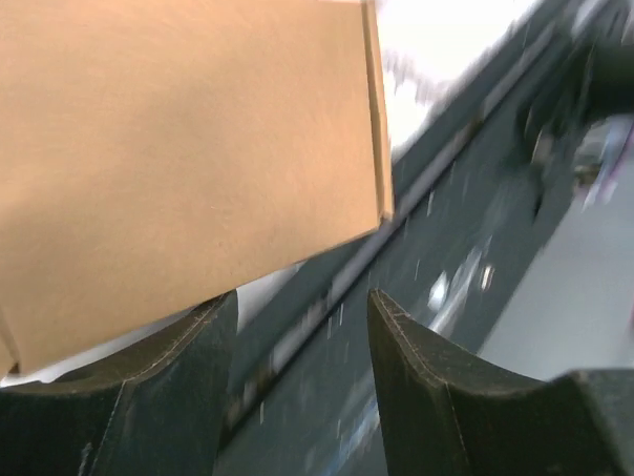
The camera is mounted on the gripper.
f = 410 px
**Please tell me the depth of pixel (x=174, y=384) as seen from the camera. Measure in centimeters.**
8 centimeters

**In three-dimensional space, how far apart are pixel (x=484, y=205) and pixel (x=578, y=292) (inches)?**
8 inches

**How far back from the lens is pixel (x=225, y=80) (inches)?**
4 inches

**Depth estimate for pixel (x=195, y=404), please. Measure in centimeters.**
10 centimeters

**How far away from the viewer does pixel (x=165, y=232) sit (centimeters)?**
11 centimeters

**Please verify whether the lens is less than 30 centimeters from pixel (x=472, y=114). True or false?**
True

